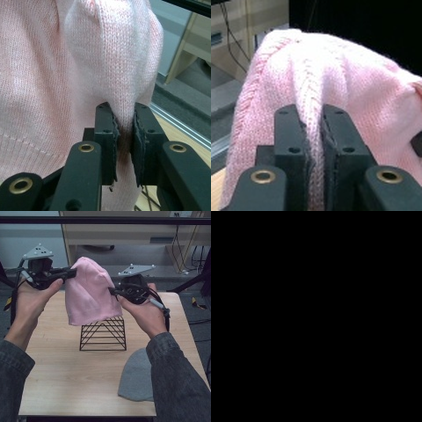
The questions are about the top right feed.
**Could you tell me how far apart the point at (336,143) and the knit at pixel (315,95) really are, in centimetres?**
3.3 centimetres

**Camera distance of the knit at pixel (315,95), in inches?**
4.5 inches

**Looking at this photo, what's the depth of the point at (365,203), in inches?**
2.9 inches

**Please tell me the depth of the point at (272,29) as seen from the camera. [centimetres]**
178.5 centimetres

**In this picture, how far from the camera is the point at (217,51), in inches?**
73.7 inches

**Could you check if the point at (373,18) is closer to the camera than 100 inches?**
yep

